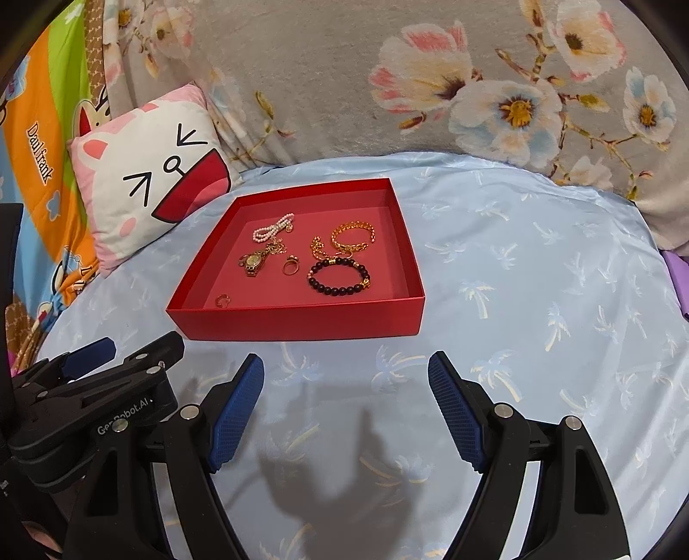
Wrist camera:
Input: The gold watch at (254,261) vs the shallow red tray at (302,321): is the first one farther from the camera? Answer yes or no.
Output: yes
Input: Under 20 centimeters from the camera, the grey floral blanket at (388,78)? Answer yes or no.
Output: no
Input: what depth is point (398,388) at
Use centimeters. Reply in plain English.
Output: In this image, the depth of point (398,388) is roughly 20 centimeters.
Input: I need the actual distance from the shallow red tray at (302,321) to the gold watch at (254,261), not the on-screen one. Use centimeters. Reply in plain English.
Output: The distance separating the shallow red tray at (302,321) and the gold watch at (254,261) is roughly 13 centimeters.
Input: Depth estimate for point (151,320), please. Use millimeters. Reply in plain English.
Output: From the lens, point (151,320) is about 275 millimeters away.
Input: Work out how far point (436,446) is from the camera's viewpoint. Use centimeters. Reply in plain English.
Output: Point (436,446) appears at a camera distance of 16 centimeters.
